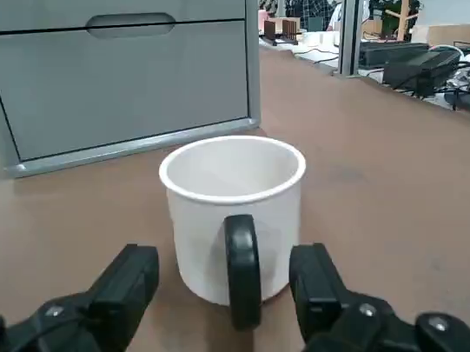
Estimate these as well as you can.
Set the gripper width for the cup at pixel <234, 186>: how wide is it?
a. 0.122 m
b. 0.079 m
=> b.
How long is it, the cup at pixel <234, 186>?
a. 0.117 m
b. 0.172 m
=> a.
